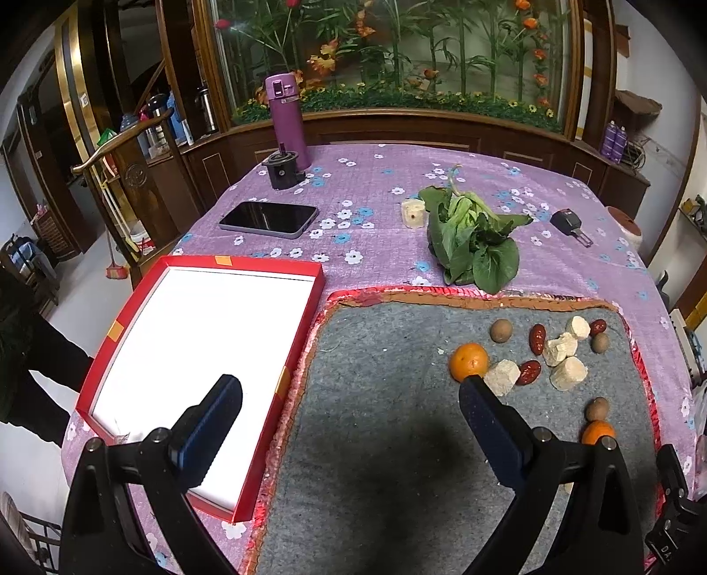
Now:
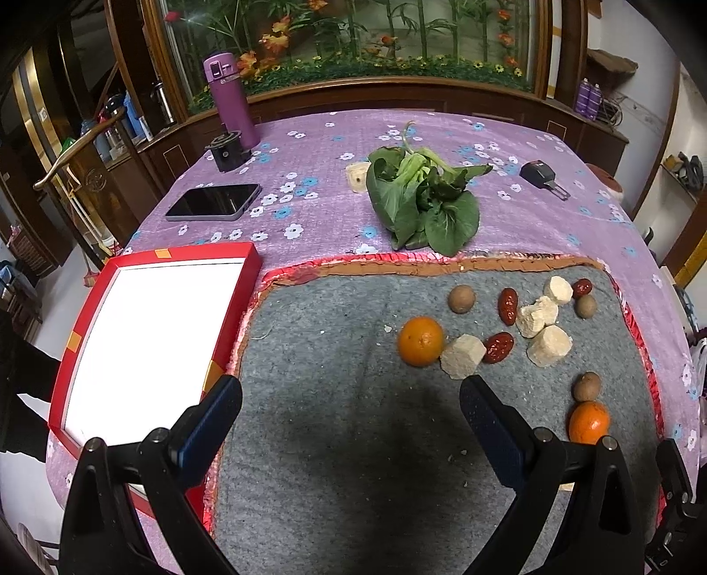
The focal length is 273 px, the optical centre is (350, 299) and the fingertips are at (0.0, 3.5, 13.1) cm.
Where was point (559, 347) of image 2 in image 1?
[577, 375]
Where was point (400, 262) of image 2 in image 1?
[451, 295]
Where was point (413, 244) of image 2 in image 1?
[462, 280]
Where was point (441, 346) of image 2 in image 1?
[486, 368]
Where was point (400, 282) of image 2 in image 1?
[451, 313]
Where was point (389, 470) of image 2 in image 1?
[437, 470]
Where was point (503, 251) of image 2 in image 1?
[535, 292]
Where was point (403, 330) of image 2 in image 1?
[454, 353]
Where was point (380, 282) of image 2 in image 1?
[434, 311]
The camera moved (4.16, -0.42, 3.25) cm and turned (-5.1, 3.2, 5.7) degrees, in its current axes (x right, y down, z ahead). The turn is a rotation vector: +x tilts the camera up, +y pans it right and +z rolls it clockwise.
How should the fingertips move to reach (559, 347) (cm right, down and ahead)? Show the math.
In image 1: (577, 375)
Lens distortion: too large to triangulate
Estimated depth ≈ 15.0 cm
Right of the camera ≈ 14.9 cm
Down from the camera ≈ 3.5 cm
Offset = (right, down, depth) - fingertips = (14.9, 3.5, 15.0) - (0.0, 3.5, 13.1) = (14.9, 0.0, 1.9) cm
Between the fingers? no
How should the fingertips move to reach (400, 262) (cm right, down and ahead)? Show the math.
In image 1: (451, 295)
Lens distortion: too large to triangulate
Estimated depth ≈ 23.2 cm
Right of the camera = (x - centre x) · depth / focal length = (400 - 350) · 23.2 / 273 = 4.2 cm
Down from the camera = (y - centre y) · depth / focal length = (262 - 299) · 23.2 / 273 = -3.1 cm
Offset = (right, down, depth) - fingertips = (4.2, -3.1, 23.2) - (0.0, 3.5, 13.1) = (4.2, -6.6, 10.1) cm
Between the fingers? no
